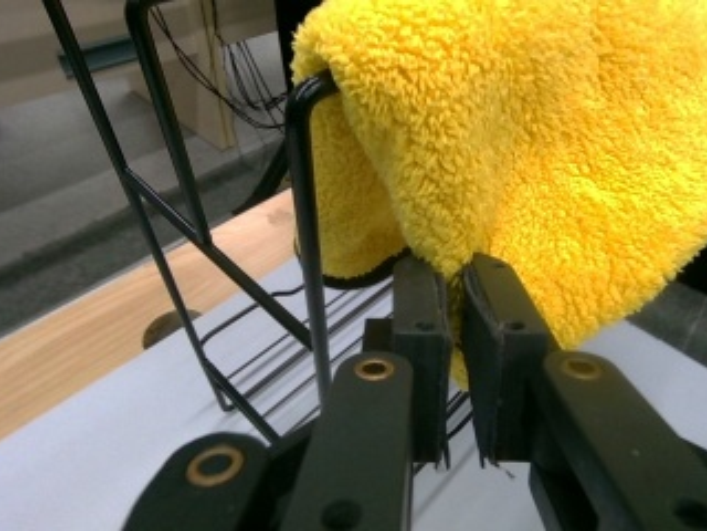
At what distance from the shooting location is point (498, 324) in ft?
0.246

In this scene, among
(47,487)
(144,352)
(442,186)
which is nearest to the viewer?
(442,186)

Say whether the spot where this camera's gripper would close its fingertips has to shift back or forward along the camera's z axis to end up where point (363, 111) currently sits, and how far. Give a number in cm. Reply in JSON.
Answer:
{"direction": "back", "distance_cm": 2.2}

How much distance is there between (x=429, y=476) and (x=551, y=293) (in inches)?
8.41

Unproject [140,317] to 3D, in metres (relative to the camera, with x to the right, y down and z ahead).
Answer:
(-0.170, 0.042, 0.401)

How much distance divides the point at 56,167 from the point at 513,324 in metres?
1.783

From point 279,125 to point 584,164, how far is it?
1.674 m

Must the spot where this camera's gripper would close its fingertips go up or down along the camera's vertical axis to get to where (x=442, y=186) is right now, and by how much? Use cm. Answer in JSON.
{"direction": "up", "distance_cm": 2.4}

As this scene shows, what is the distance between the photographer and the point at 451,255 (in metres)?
0.089

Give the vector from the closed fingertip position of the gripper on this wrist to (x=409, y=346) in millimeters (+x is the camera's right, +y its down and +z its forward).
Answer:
(-11, 5, -36)

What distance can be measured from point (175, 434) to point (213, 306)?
0.397 feet

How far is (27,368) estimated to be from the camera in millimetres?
368

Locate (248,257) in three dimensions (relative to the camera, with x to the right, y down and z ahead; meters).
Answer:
(-0.095, -0.007, 0.450)

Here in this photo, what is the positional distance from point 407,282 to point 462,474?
246mm

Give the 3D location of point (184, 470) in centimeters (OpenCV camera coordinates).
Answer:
(-2.0, 2.4, 5.8)

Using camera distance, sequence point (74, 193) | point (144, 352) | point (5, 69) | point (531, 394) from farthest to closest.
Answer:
point (74, 193)
point (5, 69)
point (144, 352)
point (531, 394)

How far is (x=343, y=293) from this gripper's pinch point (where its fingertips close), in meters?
0.277

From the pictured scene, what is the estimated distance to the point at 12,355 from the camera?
376mm

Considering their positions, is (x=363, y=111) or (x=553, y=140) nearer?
(x=363, y=111)

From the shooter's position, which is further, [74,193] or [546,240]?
[74,193]

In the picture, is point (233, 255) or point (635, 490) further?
point (233, 255)

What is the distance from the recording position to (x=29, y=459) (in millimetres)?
301

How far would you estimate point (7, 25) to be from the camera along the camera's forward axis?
43.09 inches

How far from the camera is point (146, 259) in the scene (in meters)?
1.298

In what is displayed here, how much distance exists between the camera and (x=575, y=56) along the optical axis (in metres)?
0.106

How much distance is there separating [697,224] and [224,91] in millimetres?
1562

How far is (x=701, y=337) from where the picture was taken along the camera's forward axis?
1095mm
